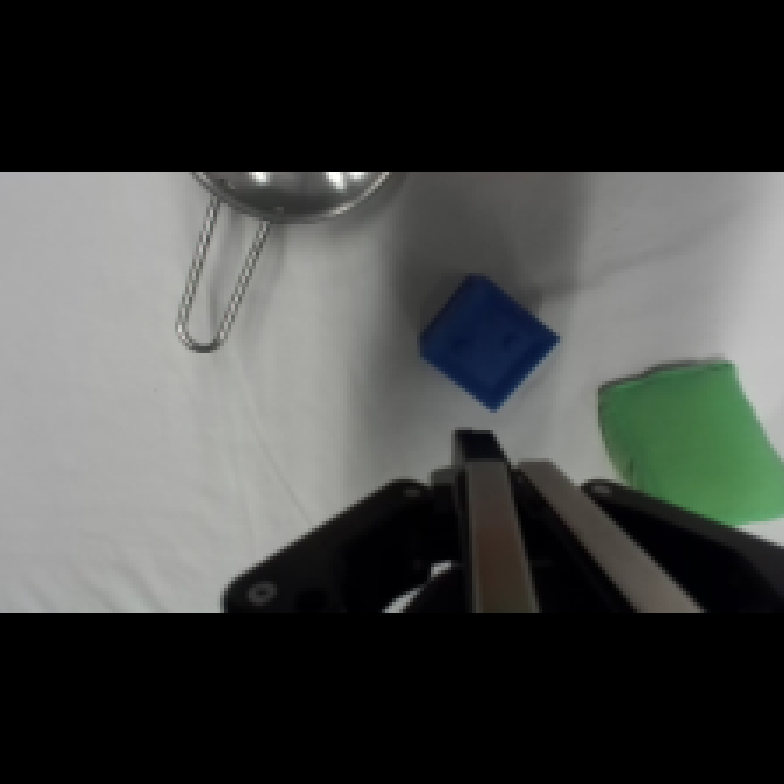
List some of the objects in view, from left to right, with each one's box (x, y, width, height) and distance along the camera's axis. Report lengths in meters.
1. blue cube: [420, 276, 140, 134]; 0.232 m
2. green cloth: [602, 364, 182, 161]; 0.260 m

